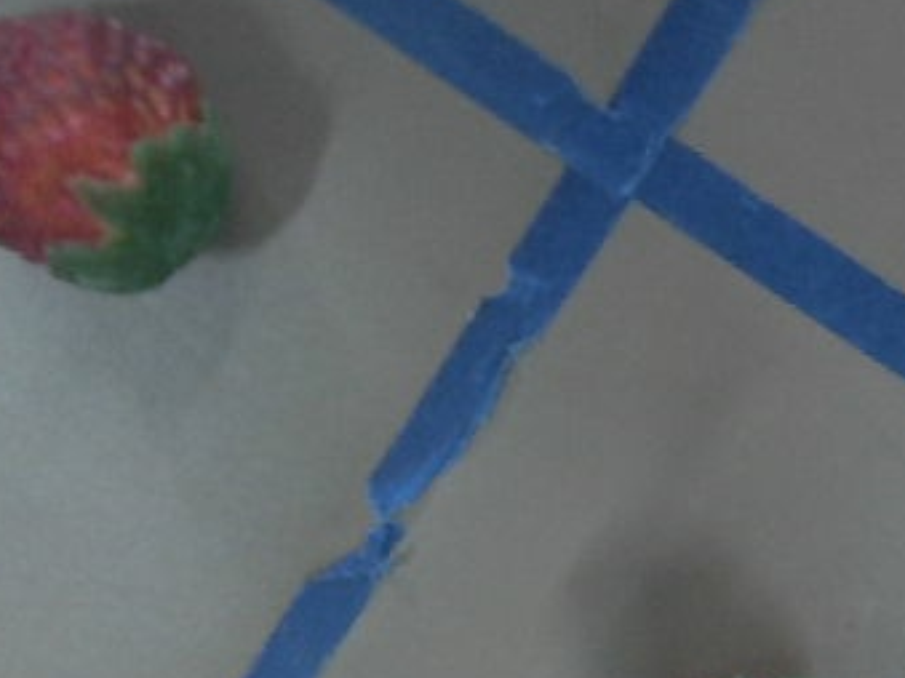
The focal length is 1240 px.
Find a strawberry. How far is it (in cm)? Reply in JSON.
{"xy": [78, 140], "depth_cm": 14.1}
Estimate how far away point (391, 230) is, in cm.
17.0
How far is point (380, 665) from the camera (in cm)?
19.3
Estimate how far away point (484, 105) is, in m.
0.165
